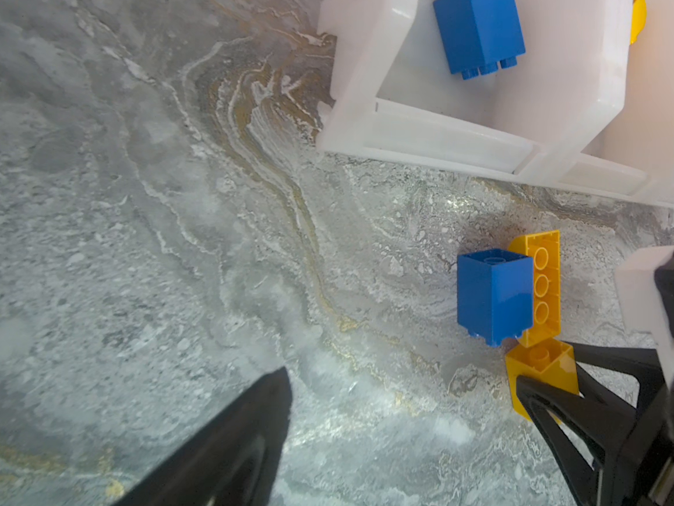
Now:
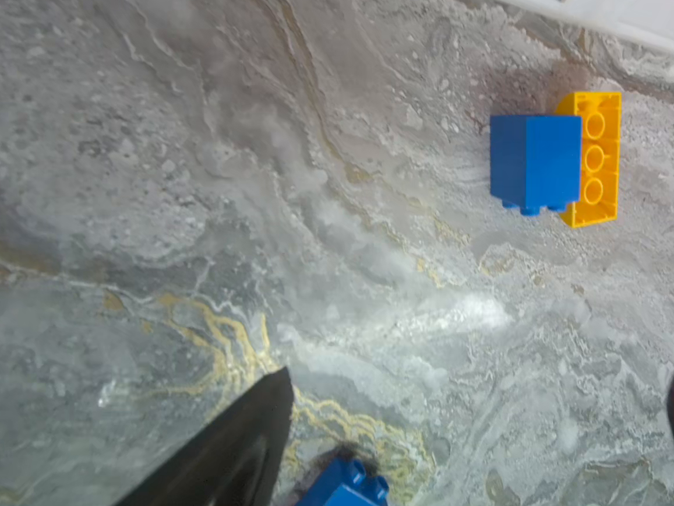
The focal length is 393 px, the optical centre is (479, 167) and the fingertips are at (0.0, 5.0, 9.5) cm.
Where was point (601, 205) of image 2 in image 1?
[548, 323]
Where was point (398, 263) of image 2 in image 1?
[379, 400]
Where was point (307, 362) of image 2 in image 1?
out of view
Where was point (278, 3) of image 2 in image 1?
[290, 187]
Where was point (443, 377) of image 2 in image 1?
[415, 503]
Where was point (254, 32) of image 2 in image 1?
[269, 214]
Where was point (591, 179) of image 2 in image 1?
[540, 302]
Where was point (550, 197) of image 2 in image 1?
[510, 328]
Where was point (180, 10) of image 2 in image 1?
[208, 205]
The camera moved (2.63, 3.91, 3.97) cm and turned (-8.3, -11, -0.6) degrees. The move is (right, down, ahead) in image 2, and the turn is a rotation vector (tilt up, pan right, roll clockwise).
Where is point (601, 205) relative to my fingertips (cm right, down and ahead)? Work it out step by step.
In image 1: (548, 323)
Lens distortion: small, but non-square pixels can throw off triangulation
Estimated depth ≈ 21.0 cm
Right of the camera = (x - centre x) × depth / focal length = (601 - 479) × 21.0 / 393 = 6.5 cm
Down from the camera = (y - centre y) × depth / focal length = (205 - 167) × 21.0 / 393 = 2.0 cm
Offset = (right, down, depth) - fingertips = (6.5, 2.0, 21.0) - (0.0, 5.0, 9.5) = (6.5, -3.0, 11.5) cm
Between the fingers? no
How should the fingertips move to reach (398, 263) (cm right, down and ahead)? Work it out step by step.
In image 1: (379, 400)
Lens distortion: small
Corrected for the turn = (379, 400) rotated by (8.3, 11, 0.6) degrees = (459, 323)
Shift in x = 459 - 398 = 61 px
Pixels from centre = 459 - 479 = -20 px
Depth = (focal length × move right - pixels from centre × move ahead) / shift = (393 × 2.63 - (-20) × 3.97) / 61 = (1033.59 - (-79.4)) / 61 = 1112.99 / 61 = 18.2 cm
Right of the camera ≈ -3.8 cm
Down from the camera ≈ 4.2 cm
Offset = (right, down, depth) - fingertips = (-3.8, 4.2, 18.2) - (0.0, 5.0, 9.5) = (-3.8, -0.8, 8.7) cm
Between the fingers? no
